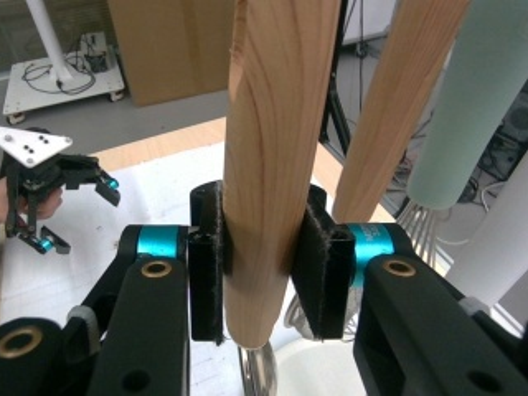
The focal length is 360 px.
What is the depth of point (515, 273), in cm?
12.1
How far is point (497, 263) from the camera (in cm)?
12.0
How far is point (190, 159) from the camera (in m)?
0.666
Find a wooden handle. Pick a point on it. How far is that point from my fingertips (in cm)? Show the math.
Where the fingertips would meet: pixel (246, 218), depth ~ 11.2 cm
Wooden handle: pixel (284, 32), depth ~ 6.3 cm
Forward = object depth - fingertip depth = 6.3 - 11.2 = -4.9 cm
Right of the fingertips ~ 0.3 cm
Down from the fingertips ~ -3.5 cm
Total distance = sqrt(forward**2 + right**2 + down**2) = sqrt((-4.9)**2 + 0.3**2 + (-3.5)**2) = 6.0 cm
